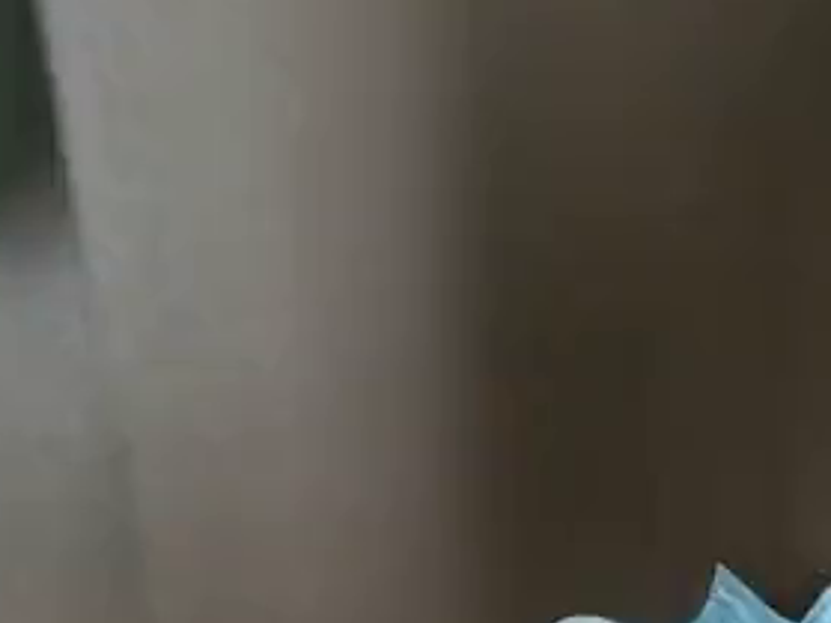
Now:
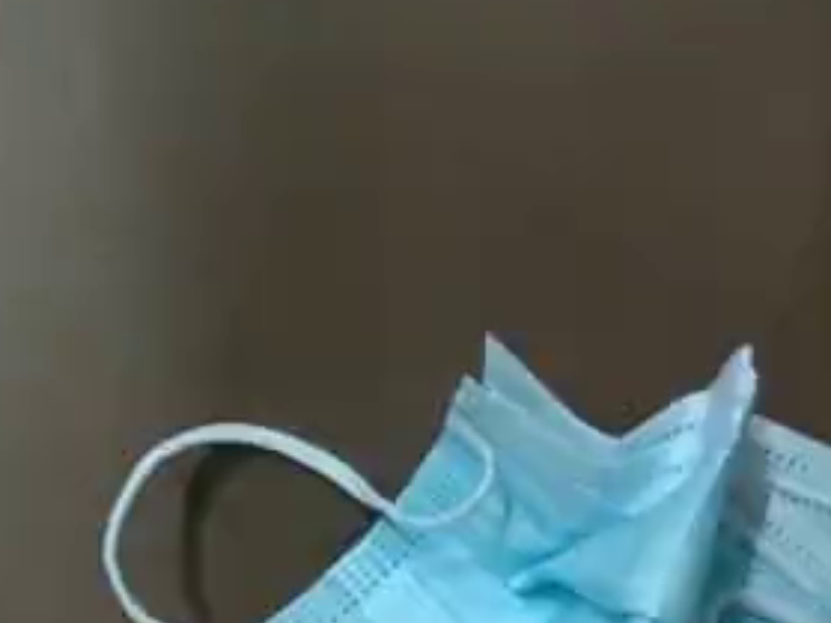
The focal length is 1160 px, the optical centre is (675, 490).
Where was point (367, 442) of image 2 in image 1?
[649, 617]
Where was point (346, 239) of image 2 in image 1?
[639, 521]
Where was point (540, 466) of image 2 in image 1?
out of view
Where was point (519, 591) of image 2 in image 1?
out of view
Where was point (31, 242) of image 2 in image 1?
[473, 541]
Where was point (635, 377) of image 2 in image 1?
[795, 572]
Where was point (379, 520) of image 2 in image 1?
out of view
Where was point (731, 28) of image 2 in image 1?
out of view
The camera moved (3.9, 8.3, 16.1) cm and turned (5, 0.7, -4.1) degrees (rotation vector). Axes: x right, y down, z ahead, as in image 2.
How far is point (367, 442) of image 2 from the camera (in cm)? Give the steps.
In image 1: (649, 617)
Lens distortion: small
Without the rotation = (649, 617) rotated by (-5, -0.7, 4.1) degrees = (622, 718)
Shift in y = 718 - 442 = 276 px
Pixels from centre = 718 - 490 = 228 px
Depth = (focal length * move down - pixels from centre * move ahead) / shift = (1160 * 8.3 - 228 * 16.1) / 276 = (9628 - 3670.8) / 276 = 5957.2 / 276 = 21.6 cm
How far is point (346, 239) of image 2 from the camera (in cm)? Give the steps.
In image 1: (639, 521)
Lens distortion: small
Without the rotation = (639, 521) rotated by (-5, -0.7, 4.1) degrees = (619, 620)
Shift in y = 620 - 239 = 381 px
Pixels from centre = 620 - 490 = 130 px
Depth = (focal length * move down - pixels from centre * move ahead) / shift = (1160 * 8.3 - 130 * 16.1) / 381 = (9628 - 2093) / 381 = 7535 / 381 = 19.8 cm
